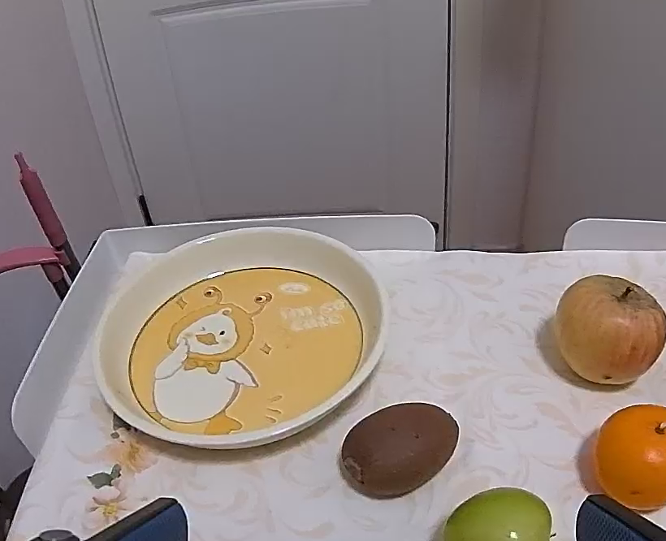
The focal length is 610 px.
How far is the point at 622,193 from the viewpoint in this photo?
31.02 inches

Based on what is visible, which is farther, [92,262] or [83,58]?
[83,58]

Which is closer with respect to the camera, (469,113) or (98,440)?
(98,440)

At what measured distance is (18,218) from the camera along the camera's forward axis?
1.085 m

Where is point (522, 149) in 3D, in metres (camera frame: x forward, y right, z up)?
(1.376, 0.441, 0.296)

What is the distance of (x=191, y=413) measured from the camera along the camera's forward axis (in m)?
0.376

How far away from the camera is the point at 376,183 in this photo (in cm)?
146.9

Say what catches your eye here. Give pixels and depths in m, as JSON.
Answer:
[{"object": "kiwi", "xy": [400, 450], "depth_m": 0.309}, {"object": "counter", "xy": [471, 307], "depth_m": 0.437}, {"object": "duck plate", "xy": [130, 309], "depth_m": 0.435}]

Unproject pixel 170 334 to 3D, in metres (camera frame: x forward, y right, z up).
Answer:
(0.435, -0.120, -0.045)

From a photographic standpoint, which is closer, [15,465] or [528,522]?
[528,522]

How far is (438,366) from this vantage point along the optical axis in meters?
0.397

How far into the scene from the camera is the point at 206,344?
0.425 metres

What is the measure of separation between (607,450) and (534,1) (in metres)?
1.117

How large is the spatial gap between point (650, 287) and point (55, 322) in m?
0.459

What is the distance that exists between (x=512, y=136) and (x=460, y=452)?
1155 mm

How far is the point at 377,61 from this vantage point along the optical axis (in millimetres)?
1271

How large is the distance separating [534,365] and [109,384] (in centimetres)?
28.0

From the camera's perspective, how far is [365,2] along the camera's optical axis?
46.79 inches
